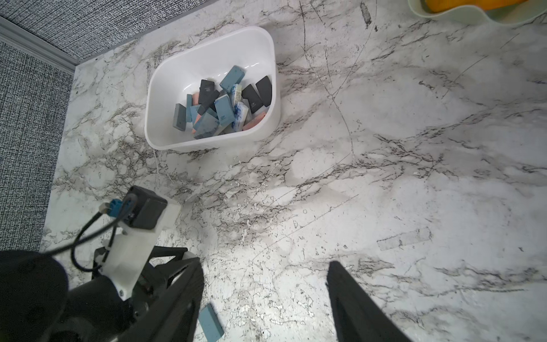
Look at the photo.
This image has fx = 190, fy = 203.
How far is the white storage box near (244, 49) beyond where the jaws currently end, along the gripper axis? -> ~316 millimeters
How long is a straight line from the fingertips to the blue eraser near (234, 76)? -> ~335 millimeters
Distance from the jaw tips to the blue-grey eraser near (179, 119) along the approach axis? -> ~311 millimeters
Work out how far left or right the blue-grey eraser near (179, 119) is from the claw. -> left by 174 millimeters
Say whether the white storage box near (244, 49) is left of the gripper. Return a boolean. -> true
